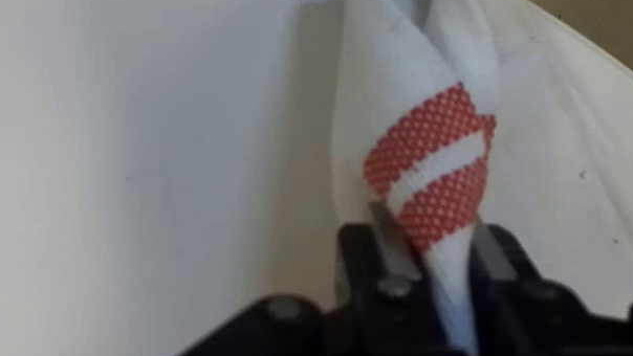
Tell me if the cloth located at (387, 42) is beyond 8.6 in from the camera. No.
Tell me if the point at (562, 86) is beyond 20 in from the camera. No.
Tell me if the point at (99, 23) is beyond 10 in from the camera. No.
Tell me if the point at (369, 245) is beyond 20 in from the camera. No.
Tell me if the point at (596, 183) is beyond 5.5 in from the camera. Yes.
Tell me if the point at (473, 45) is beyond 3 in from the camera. Yes.
